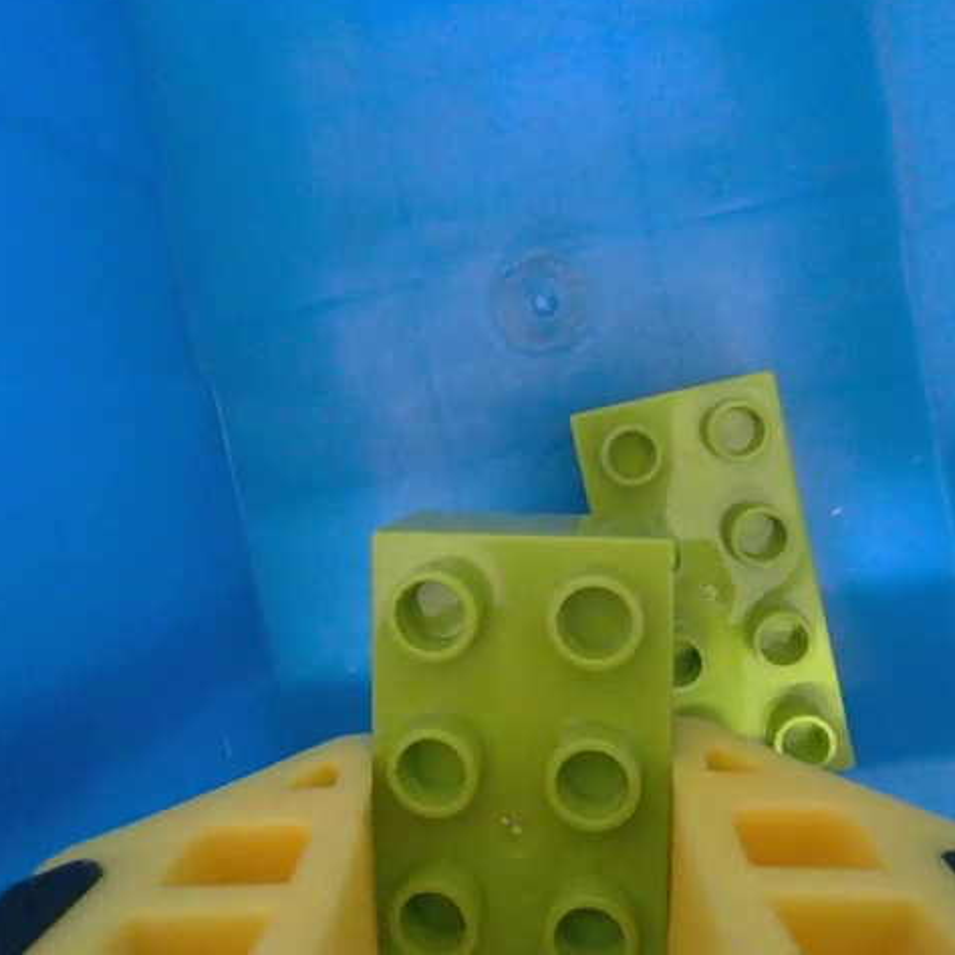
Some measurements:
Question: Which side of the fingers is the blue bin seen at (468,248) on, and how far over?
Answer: For the blue bin seen at (468,248): 0.8 centimetres left.

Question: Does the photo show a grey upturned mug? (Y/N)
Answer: N

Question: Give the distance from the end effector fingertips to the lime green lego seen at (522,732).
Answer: roughly 1.7 centimetres

